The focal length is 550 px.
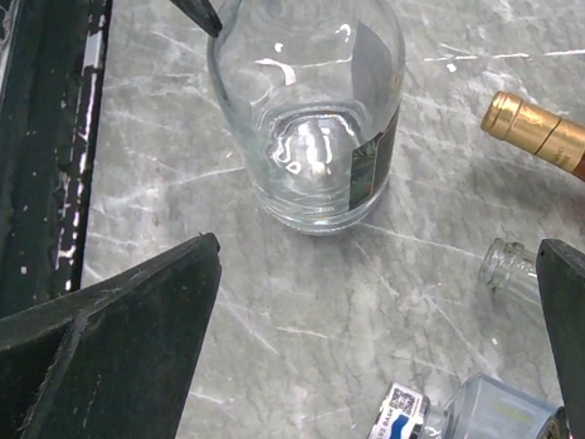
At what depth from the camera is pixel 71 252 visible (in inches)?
14.73

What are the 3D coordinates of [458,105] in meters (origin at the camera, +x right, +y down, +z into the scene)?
(0.121, -0.084, 0.383)

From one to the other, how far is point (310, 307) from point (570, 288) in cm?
24.3

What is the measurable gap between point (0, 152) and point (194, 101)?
0.129 meters

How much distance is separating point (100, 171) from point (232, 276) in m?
0.118

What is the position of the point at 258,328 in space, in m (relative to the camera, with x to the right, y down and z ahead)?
(-0.019, 0.066, 0.345)

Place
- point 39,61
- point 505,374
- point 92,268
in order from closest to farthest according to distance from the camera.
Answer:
point 505,374 < point 92,268 < point 39,61

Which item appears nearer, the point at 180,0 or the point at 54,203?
the point at 180,0

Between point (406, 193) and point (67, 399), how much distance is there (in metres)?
0.296

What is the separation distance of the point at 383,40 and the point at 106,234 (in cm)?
23.1

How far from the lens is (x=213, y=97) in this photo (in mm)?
404

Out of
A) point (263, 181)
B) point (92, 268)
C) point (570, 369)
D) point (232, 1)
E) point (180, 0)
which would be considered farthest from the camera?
point (92, 268)

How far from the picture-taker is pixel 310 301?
34.7cm

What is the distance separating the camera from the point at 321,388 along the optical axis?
1.081 ft

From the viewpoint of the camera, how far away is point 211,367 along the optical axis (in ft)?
1.118

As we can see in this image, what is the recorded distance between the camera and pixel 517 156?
0.365m

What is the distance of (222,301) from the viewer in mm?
353

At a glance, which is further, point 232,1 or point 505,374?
point 505,374

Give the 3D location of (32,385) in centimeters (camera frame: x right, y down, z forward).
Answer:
(-3.6, 2.3, 8.6)

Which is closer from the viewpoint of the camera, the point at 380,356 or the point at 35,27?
the point at 380,356

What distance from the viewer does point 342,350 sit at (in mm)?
335

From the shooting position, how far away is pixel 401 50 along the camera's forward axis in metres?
0.242

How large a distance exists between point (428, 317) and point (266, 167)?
0.477 ft
